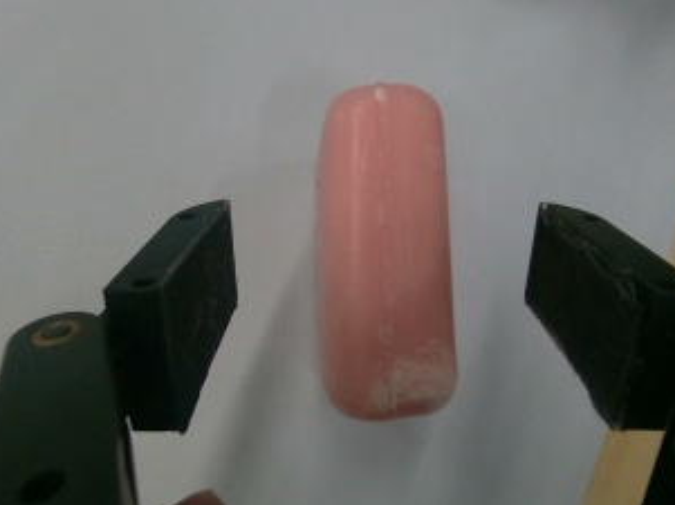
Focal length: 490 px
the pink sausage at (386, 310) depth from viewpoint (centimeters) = 10
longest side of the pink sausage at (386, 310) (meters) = 0.07
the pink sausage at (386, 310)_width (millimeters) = 29
